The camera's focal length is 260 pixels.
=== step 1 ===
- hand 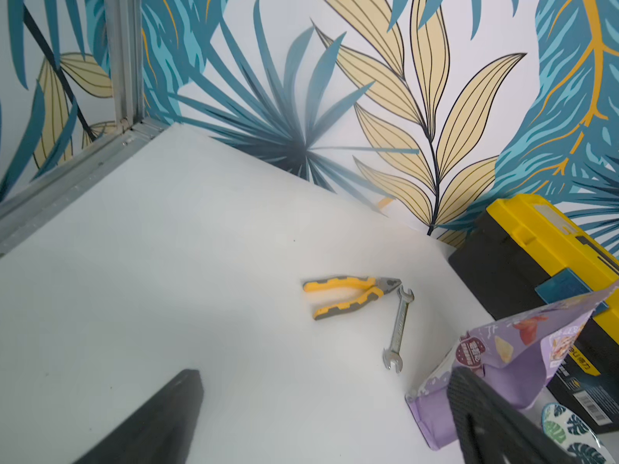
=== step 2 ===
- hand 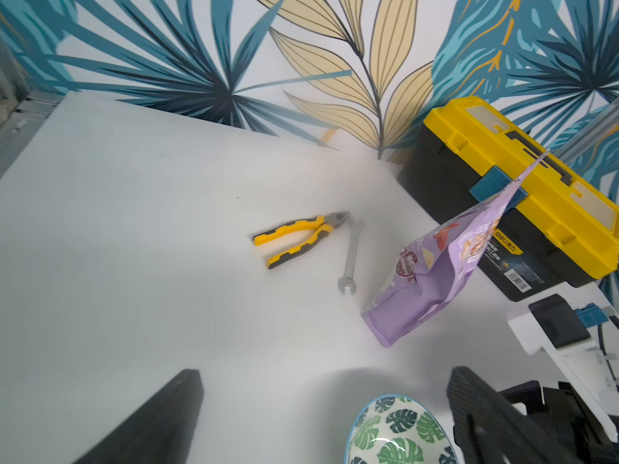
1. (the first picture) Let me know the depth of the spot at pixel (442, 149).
49.5 centimeters
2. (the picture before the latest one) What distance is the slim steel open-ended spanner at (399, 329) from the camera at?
37.5 centimeters
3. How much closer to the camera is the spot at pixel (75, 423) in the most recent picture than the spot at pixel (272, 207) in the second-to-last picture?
21.8 centimeters
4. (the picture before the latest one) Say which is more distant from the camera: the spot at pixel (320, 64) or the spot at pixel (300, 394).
the spot at pixel (320, 64)
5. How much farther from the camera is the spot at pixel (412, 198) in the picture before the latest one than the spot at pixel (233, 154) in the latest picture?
10.1 centimeters
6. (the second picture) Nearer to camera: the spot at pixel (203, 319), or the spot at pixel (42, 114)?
the spot at pixel (203, 319)
